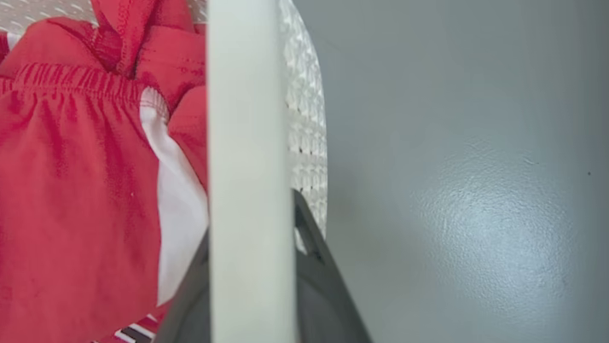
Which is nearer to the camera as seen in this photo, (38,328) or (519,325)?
(38,328)

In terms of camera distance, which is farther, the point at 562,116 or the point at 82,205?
the point at 562,116

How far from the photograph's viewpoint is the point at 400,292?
207mm

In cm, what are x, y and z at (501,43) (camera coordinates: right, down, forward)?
(8.6, -5.7, 19.8)

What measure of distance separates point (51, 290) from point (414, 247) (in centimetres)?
15.6

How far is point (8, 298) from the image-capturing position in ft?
0.447

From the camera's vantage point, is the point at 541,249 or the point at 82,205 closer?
the point at 82,205

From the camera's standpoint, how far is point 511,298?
0.658ft

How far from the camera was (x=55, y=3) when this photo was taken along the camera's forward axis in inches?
7.44

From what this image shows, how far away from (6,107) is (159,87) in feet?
0.199

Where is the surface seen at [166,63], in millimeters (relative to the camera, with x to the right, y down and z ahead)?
(-56, -44, 164)

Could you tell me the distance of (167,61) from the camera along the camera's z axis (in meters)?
0.164

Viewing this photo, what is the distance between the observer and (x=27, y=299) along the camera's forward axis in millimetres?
137

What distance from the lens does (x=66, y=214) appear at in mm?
138

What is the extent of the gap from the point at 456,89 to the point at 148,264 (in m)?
0.153

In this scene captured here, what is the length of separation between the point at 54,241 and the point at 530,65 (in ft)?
0.681

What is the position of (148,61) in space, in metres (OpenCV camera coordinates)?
(-0.063, -0.045, 0.165)

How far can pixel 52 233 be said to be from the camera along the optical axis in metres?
0.137

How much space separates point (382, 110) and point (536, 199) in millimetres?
75

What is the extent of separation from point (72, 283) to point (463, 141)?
172mm

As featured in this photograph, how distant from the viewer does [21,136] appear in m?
0.145
